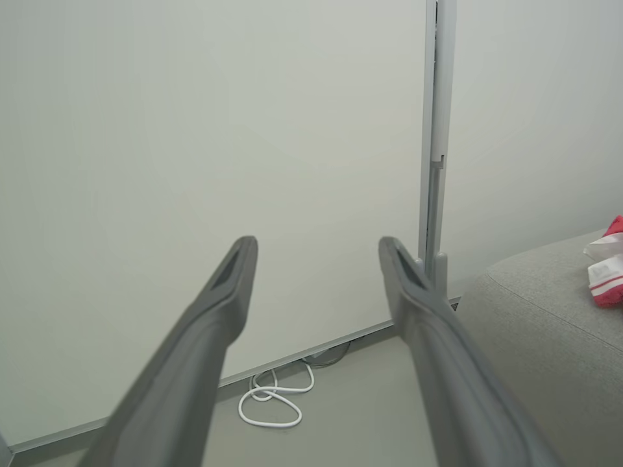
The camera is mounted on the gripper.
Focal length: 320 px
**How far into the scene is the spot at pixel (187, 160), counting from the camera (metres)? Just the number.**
0.566

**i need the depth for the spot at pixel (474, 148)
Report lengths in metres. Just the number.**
0.774

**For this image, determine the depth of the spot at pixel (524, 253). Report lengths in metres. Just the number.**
0.584

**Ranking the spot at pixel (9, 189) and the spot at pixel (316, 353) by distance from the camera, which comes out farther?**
spot at pixel (316, 353)

